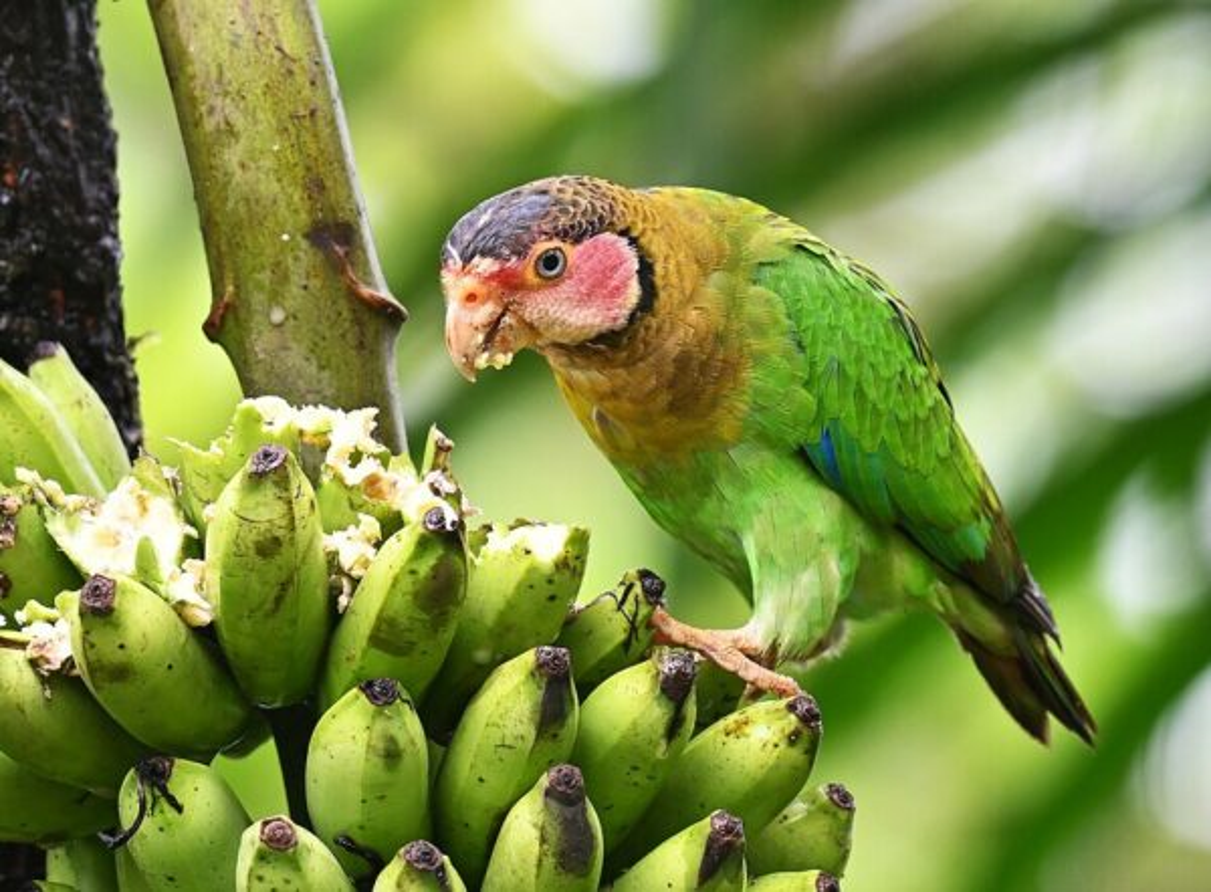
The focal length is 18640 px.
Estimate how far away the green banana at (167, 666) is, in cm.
438.2
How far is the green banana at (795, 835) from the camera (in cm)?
445.5
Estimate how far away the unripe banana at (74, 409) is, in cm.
447.8
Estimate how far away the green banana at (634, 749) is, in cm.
441.6
